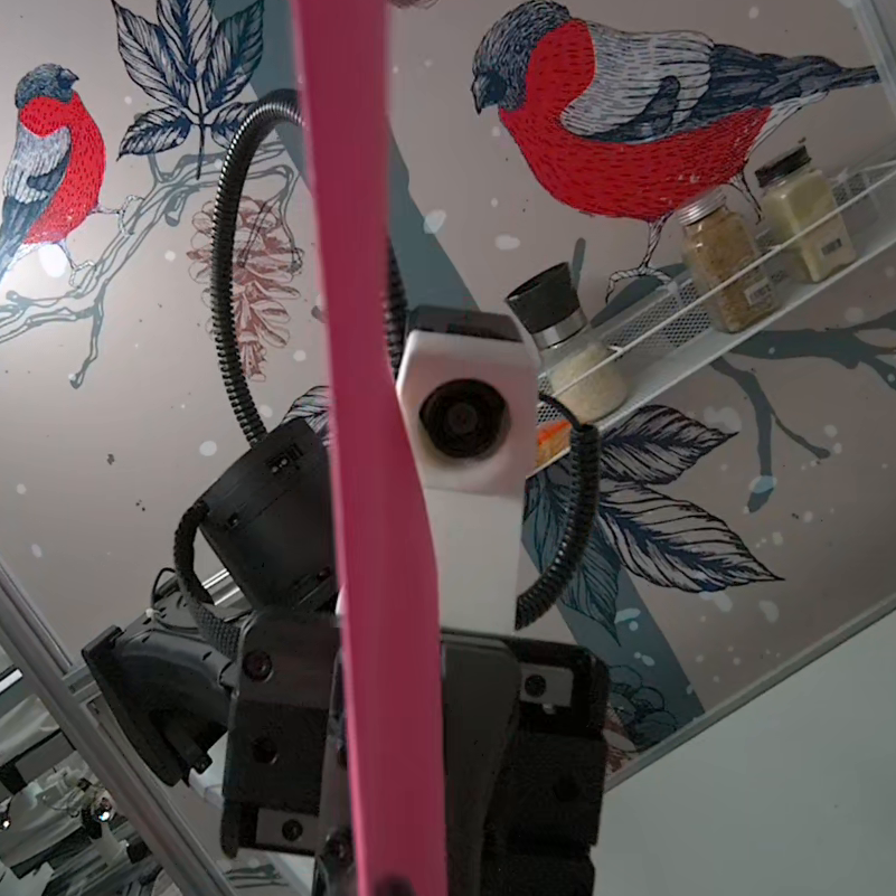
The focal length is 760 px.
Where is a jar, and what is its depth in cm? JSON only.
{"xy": [799, 201], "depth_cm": 65.0}
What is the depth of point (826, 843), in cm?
58.1
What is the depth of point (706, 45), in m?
0.726
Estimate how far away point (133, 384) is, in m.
0.747
